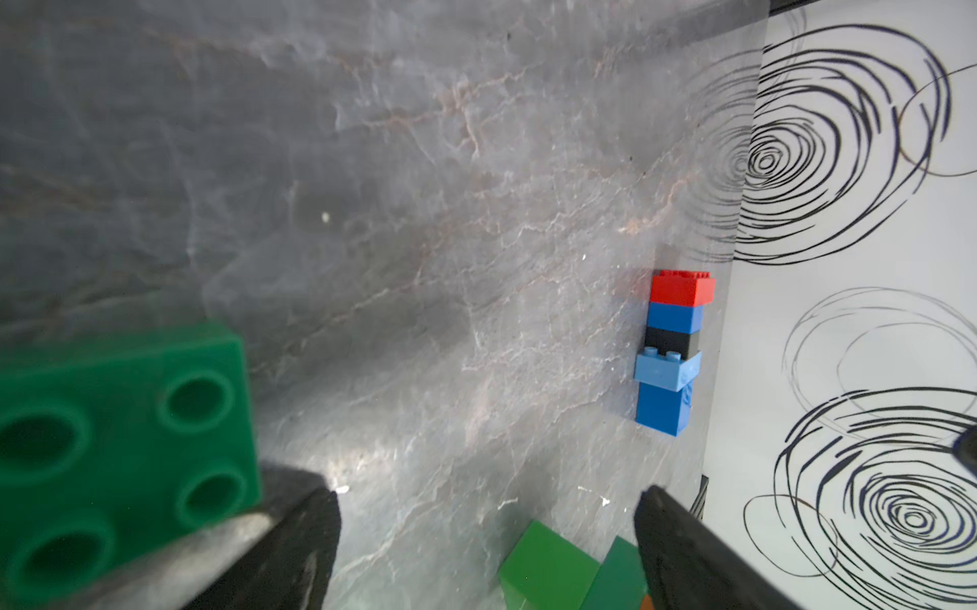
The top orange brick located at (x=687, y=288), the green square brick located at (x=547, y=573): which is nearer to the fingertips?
Of the green square brick located at (x=547, y=573) and the top orange brick located at (x=687, y=288), the fingertips are closer to the green square brick.
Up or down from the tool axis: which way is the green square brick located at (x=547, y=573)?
For pointing at the green square brick located at (x=547, y=573), the required vertical shift in the end effector's frame is down.
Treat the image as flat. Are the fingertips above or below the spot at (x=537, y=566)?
In the image, the fingertips are above the spot at (x=537, y=566).
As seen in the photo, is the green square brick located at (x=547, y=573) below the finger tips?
Yes.
